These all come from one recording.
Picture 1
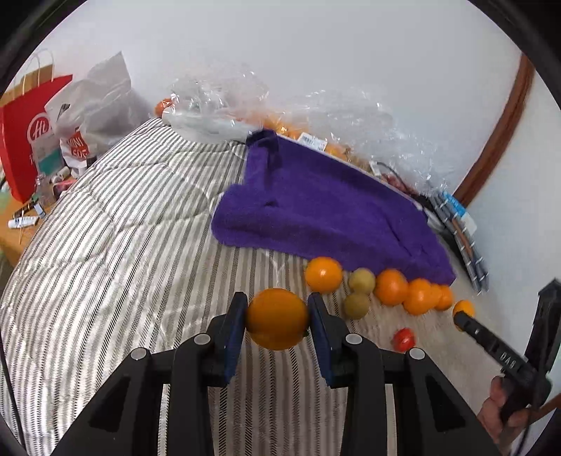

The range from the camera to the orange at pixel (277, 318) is 99 millimeters.
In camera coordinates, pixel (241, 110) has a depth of 286 millimeters.
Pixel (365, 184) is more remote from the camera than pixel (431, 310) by 135 millimeters.
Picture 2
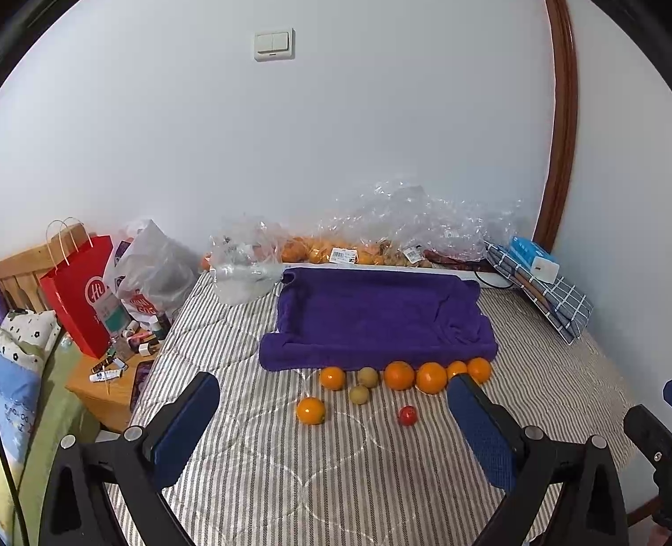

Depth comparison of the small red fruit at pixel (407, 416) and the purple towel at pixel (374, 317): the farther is the purple towel.
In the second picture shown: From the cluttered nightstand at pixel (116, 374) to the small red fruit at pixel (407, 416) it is 679 millimeters.
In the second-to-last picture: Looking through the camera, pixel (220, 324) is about 87 millimeters away.
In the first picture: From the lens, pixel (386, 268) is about 217 millimeters away.
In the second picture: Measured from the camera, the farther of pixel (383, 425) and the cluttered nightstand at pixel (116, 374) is the cluttered nightstand at pixel (116, 374).
